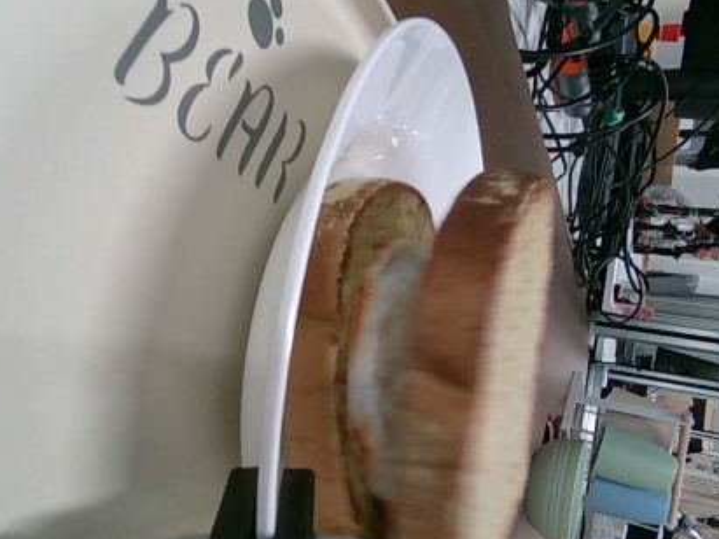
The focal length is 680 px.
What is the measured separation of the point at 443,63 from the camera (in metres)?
0.231

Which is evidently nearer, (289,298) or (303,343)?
(289,298)

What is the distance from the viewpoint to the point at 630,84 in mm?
807

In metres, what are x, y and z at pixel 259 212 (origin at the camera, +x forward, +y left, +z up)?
(0.195, 0.029, 0.017)

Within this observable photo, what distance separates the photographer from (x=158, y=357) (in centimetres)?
16.1

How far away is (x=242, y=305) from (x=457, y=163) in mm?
127

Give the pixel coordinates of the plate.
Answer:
(273, 333)

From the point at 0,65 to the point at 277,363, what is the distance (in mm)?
74

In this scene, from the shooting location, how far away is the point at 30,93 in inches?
4.66

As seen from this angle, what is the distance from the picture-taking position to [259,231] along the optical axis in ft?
0.644

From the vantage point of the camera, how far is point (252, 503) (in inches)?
5.66

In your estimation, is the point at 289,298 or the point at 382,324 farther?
the point at 382,324

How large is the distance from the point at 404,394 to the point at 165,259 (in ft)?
0.230

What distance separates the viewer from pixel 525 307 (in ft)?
0.613

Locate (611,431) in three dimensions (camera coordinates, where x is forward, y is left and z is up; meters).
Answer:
(1.054, -0.379, -0.244)

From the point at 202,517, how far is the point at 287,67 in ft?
0.431

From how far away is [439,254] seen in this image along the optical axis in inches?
7.39

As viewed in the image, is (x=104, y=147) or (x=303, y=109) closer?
(x=104, y=147)
